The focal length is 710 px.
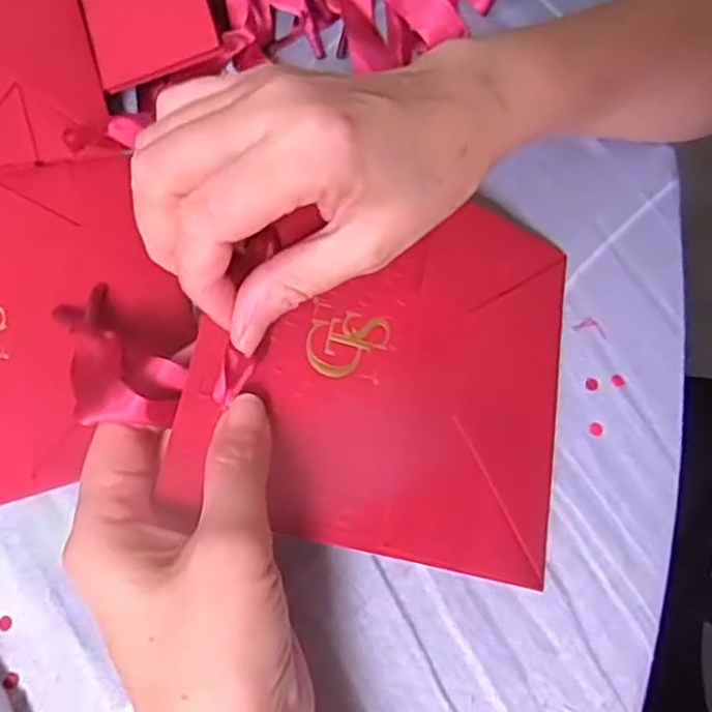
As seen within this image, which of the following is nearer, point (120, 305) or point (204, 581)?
point (204, 581)

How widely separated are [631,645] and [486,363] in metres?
0.11

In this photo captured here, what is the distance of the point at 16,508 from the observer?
27.1 centimetres

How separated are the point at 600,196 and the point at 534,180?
0.03m

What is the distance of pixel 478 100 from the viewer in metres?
0.24

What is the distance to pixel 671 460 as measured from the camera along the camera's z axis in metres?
0.28

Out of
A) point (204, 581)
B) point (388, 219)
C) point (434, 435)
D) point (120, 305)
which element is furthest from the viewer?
point (120, 305)

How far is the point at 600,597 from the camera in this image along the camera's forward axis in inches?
10.20

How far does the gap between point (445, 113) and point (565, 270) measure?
0.11 metres

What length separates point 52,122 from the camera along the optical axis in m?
0.31

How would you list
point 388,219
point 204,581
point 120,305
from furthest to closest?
point 120,305
point 388,219
point 204,581

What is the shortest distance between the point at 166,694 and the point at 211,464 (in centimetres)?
6.3

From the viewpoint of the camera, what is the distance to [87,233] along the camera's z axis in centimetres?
30.1

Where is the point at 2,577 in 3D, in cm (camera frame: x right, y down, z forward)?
(-13.0, 8.2, 26.2)

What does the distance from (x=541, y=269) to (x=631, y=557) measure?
0.12 metres

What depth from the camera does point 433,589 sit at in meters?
0.26

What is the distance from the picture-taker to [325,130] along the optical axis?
0.650 ft

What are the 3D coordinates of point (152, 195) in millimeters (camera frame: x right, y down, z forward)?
(-60, -47, 208)

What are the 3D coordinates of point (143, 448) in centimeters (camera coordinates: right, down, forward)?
(-6.8, 3.0, 22.7)

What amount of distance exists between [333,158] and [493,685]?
0.19 metres

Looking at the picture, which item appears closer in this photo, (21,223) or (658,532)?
(658,532)

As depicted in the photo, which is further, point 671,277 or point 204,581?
point 671,277

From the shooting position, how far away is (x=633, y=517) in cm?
26.8
